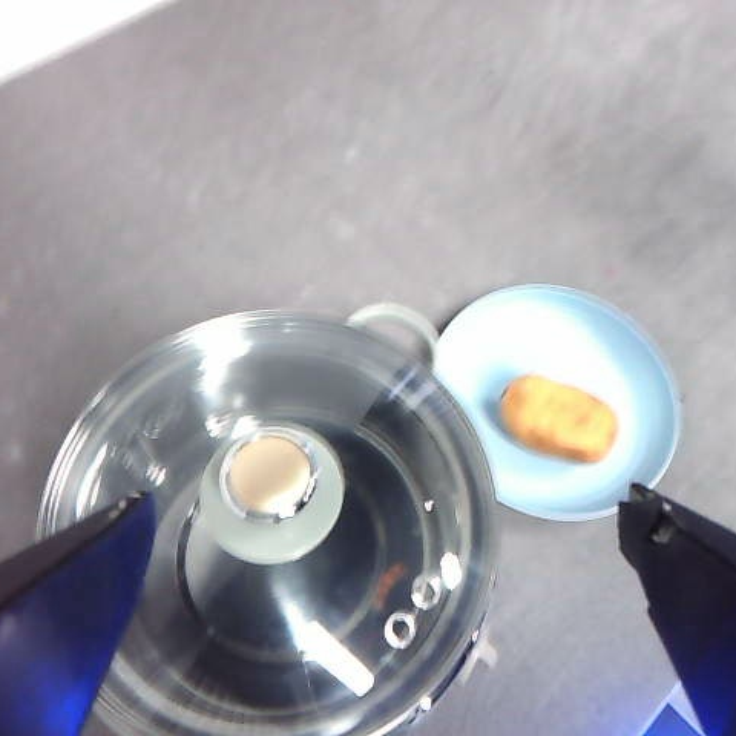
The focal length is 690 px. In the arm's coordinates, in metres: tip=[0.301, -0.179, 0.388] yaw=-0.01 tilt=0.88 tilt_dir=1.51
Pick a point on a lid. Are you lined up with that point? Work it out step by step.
Lid: pixel (312, 468)
Going straight down, the gripper lands at: (359, 694)
Gap right in the picture ≈ -0.027 m
Gap up in the picture ≈ 0.085 m
Picture right, in the arm's axes = (cos(yaw), sin(yaw)) = (cos(-0.01), sin(-0.01)) = (1.000, -0.010)
Picture up, in the arm's axes = (-sin(yaw), cos(yaw)) = (0.010, 1.000)
Move = gap right * picture right + gap up * picture up = -0.027 * (1.000, -0.010) + 0.085 * (0.010, 1.000) = (-0.026, 0.085) m
Goal = tip + move = (0.301, -0.179) + (-0.026, 0.085) = (0.275, -0.094) m
Length of the move = sqrt((-0.026)^2 + 0.085^2) = 0.089 m
Lined up (within 0.02 m)? 0.089 >= 0.02, so no
